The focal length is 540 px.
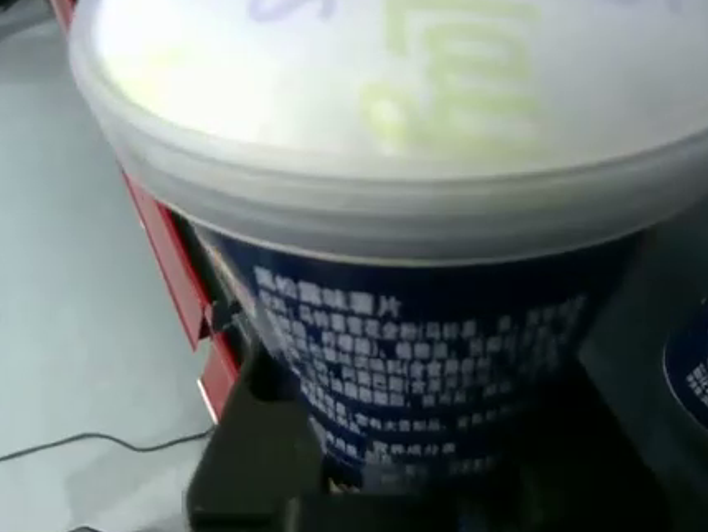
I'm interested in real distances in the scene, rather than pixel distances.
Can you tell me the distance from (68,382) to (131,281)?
0.917 feet

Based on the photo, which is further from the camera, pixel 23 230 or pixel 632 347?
pixel 23 230

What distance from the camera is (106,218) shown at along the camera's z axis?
4.919ft

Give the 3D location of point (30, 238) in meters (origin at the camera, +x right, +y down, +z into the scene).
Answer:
(-0.912, -0.077, 1.499)

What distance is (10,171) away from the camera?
5.481ft

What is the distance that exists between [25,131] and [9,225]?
420 millimetres

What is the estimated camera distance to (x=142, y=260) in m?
1.40

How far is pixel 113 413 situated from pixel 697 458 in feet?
3.98

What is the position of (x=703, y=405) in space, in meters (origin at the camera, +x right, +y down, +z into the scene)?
(0.140, 0.056, 0.216)

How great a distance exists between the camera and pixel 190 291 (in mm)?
297

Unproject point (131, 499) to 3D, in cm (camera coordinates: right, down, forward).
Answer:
(-45.5, 47.6, 109.3)

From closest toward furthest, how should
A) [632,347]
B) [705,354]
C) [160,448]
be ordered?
[705,354] < [632,347] < [160,448]

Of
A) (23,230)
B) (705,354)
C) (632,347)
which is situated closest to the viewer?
(705,354)

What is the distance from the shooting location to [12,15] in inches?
86.56

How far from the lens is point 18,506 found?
3.619 feet

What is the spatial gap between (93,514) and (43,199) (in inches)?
37.28

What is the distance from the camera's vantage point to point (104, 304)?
134.5 cm

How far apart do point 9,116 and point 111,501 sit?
1423 millimetres

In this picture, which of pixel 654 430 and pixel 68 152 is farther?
pixel 68 152

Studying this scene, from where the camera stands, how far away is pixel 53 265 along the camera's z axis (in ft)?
4.71

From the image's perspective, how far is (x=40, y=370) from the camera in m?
1.27

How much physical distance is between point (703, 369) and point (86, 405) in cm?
127.5
